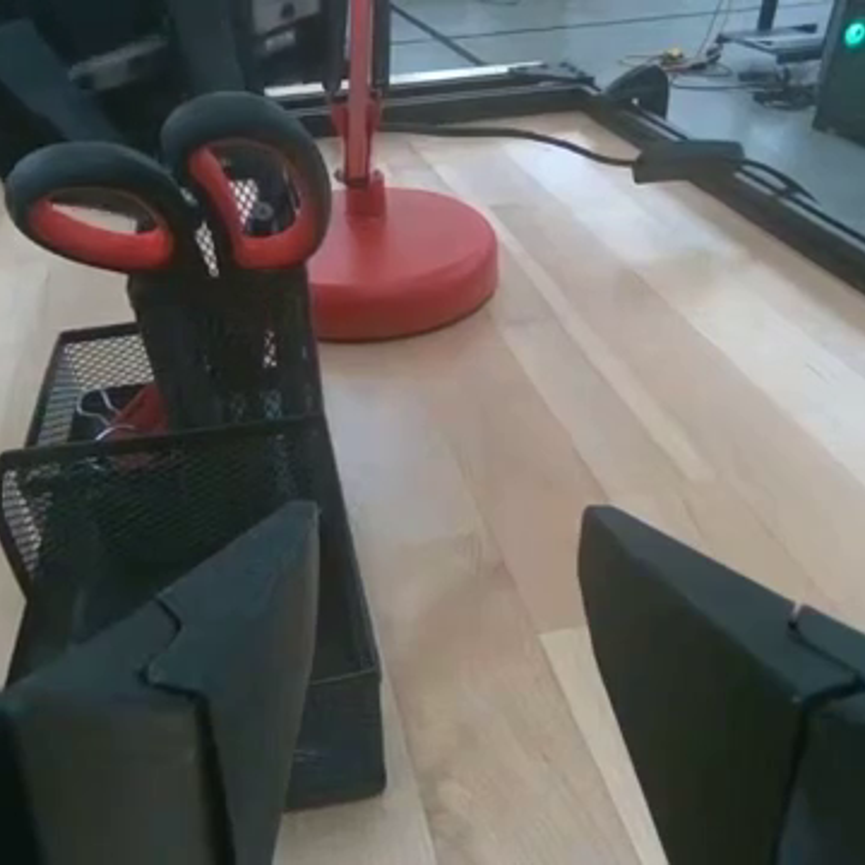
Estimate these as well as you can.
### From the wrist camera view, is the organizer at pixel (116, 512) on the gripper's left side? True or false?
true

### if the hand moves 6 cm straight ahead, does it still fall short of the organizer at pixel (116, 512)
True or false?
true

